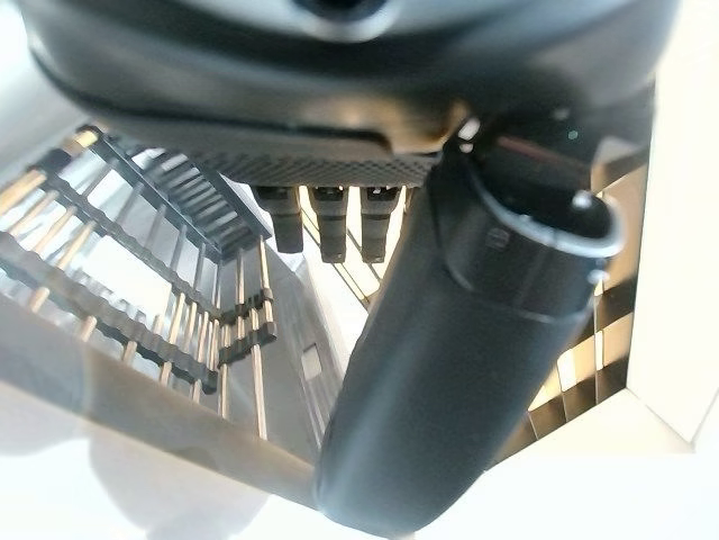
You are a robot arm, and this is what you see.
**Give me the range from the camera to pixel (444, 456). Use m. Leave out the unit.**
0.069

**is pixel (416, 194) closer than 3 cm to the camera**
No

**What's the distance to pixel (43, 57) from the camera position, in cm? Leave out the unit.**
4.5

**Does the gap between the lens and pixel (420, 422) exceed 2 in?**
Yes

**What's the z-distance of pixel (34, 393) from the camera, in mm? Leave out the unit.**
80

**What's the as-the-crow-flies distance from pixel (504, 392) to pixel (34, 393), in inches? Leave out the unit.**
4.2

